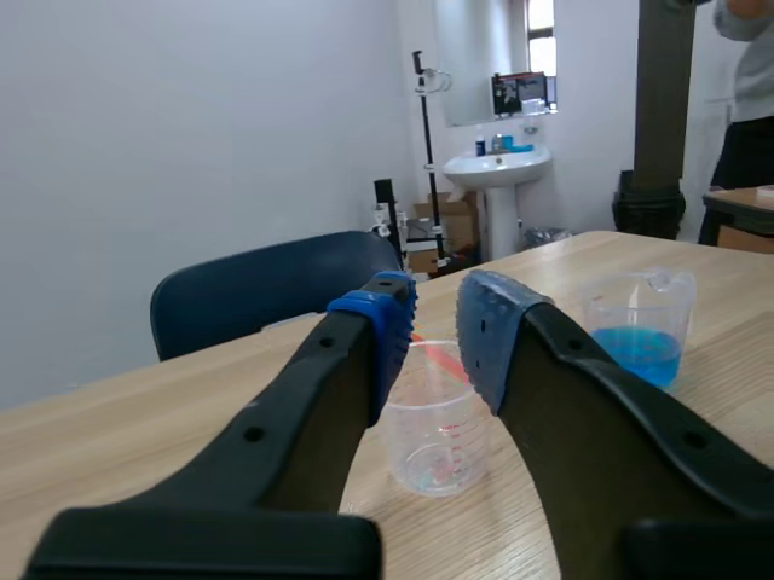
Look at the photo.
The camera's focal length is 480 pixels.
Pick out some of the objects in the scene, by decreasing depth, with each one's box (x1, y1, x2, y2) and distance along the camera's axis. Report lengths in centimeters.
- wall mirror: [435, 0, 556, 127]; 270.4 cm
- cardboard box: [415, 192, 480, 251]; 266.1 cm
- cardboard box: [408, 250, 438, 273]; 254.9 cm
- white pedestal sink: [444, 146, 551, 259]; 232.6 cm
- black trash bin: [612, 170, 686, 239]; 222.0 cm
- black tripod stand: [412, 51, 449, 271]; 195.3 cm
- dark blue chair: [151, 231, 400, 361]; 77.1 cm
- clear plastic measuring cup: [582, 271, 697, 388]; 39.2 cm
- clear plastic measuring cup: [380, 341, 489, 497]; 29.6 cm

